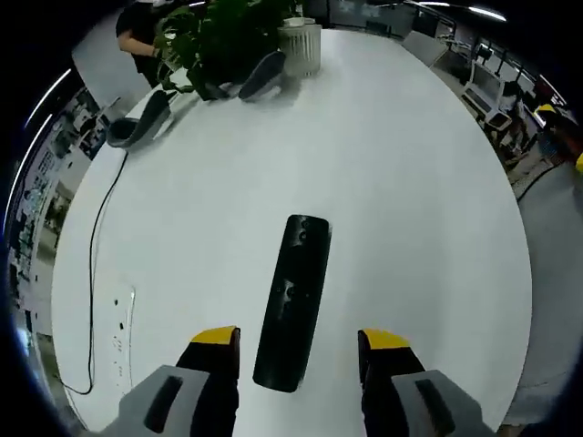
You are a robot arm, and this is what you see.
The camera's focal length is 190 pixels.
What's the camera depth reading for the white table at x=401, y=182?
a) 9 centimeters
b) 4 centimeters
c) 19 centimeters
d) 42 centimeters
c) 19 centimeters
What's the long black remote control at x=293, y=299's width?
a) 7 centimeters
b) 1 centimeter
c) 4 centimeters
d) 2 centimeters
c) 4 centimeters
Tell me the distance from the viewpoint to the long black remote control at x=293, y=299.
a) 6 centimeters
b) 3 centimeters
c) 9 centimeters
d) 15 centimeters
d) 15 centimeters
